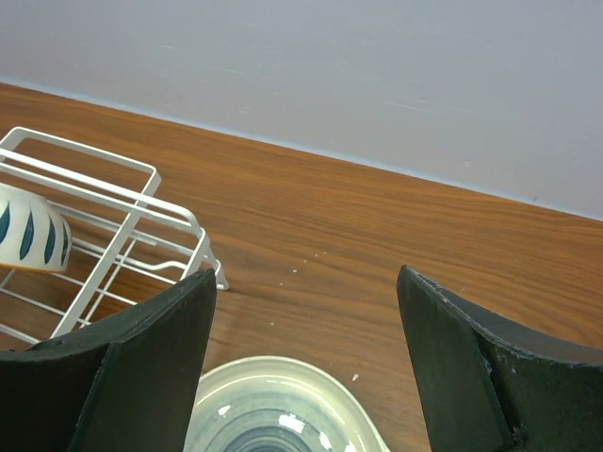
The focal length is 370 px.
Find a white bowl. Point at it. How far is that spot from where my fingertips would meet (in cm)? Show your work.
Where the fingertips would meet: pixel (305, 276), depth ≈ 14.9 cm
White bowl: pixel (34, 231), depth ≈ 24.2 cm
Forward = object depth - fingertip depth = 24.2 - 14.9 = 9.3 cm
Right of the fingertips ≈ -18.0 cm
Down from the fingertips ≈ -1.8 cm
Distance = sqrt(forward^2 + right^2 + down^2) = sqrt(9.3^2 + (-18.0)^2 + (-1.8)^2) = 20.3 cm
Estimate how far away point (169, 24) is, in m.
0.345
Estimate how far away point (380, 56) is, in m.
0.309
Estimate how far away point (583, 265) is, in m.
0.361
